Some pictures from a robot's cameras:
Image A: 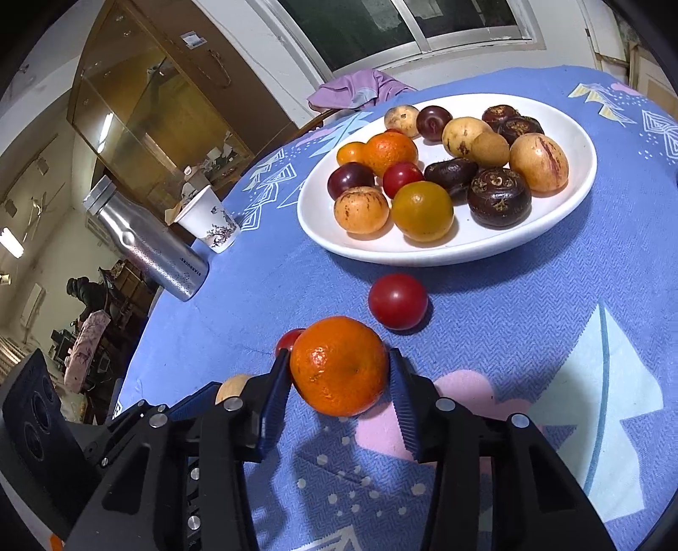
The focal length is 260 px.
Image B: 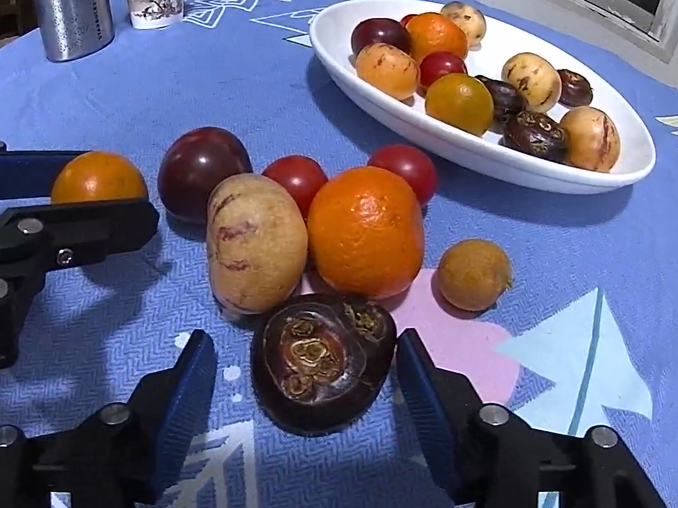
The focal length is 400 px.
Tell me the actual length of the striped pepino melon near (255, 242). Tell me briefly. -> Estimated 4.4 cm.
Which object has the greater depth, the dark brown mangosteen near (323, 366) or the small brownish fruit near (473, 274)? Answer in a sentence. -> The small brownish fruit is the more distant one.
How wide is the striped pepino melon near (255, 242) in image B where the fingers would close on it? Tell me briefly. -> Somewhere near 3.1 cm.
